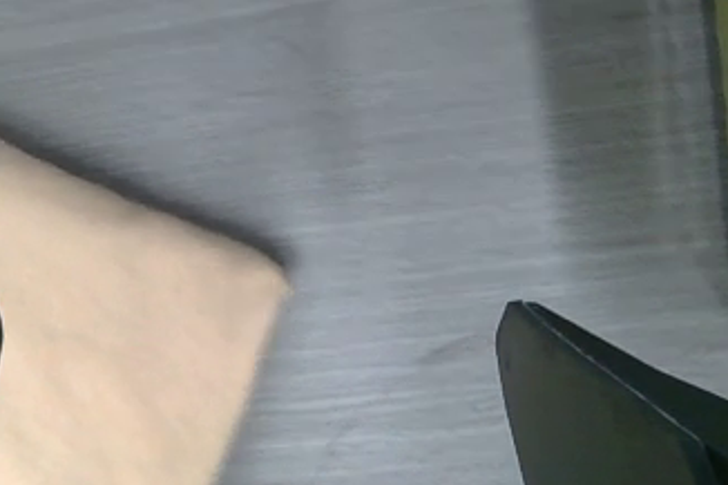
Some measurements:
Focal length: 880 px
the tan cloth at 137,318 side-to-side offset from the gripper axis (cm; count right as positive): -4.2
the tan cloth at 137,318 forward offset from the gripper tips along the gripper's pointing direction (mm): 93
